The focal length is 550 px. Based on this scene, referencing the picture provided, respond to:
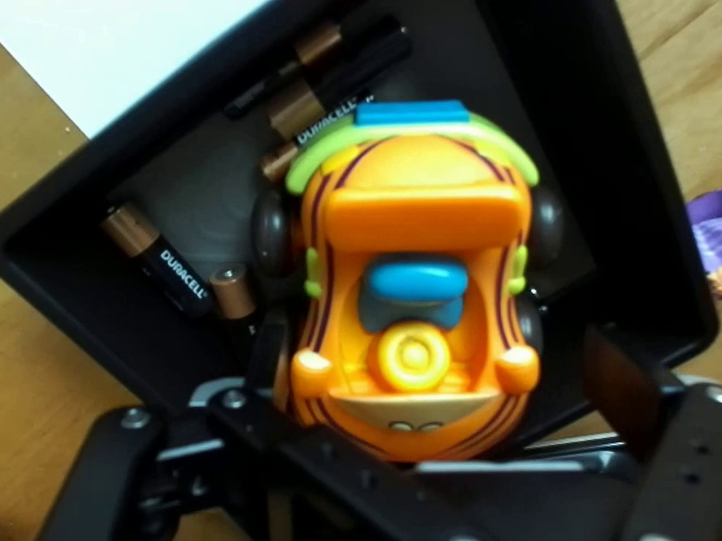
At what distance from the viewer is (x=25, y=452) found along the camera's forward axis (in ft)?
0.78

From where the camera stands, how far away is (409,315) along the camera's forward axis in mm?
149

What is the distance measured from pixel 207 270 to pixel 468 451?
0.365ft

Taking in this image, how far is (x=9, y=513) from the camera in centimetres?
25.2

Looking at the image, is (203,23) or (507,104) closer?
(203,23)

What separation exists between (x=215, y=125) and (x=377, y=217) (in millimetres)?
78

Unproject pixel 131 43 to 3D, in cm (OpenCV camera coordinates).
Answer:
(-7.0, -7.0, 16.7)

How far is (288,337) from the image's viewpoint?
0.15 meters

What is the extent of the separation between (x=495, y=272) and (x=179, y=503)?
0.305ft

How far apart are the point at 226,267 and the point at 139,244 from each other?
0.106 ft

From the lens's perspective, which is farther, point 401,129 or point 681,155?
point 681,155

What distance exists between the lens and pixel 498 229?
135 mm

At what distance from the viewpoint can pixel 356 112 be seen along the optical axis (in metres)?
0.15

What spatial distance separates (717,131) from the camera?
0.718 ft

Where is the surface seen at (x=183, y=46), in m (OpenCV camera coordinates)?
(-0.055, -0.070, 0.170)

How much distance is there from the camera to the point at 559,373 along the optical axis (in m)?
0.22

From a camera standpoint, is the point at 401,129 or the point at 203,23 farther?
the point at 203,23
